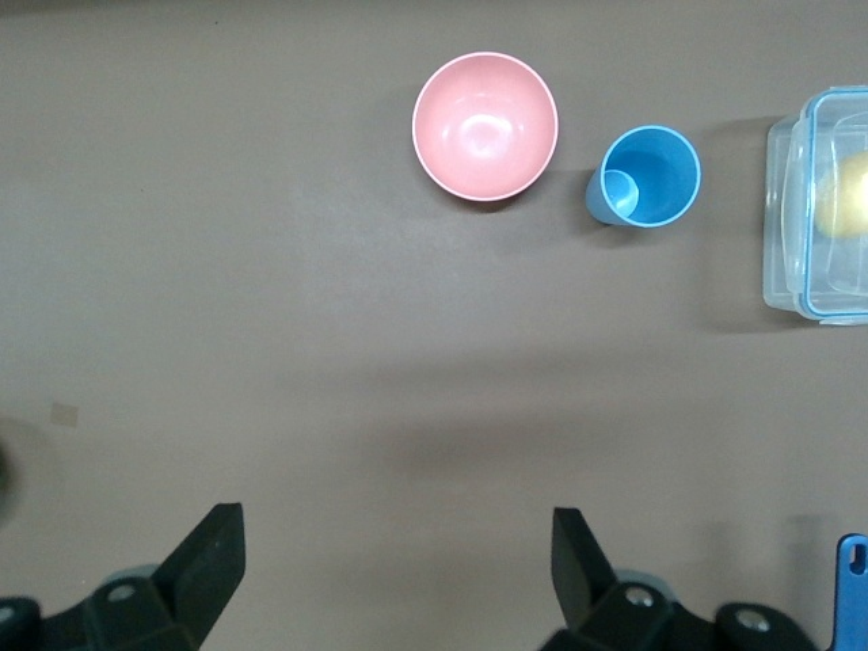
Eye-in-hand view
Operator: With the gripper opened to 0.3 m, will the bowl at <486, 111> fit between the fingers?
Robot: yes
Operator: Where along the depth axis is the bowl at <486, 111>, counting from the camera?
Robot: About 21 in from the camera.
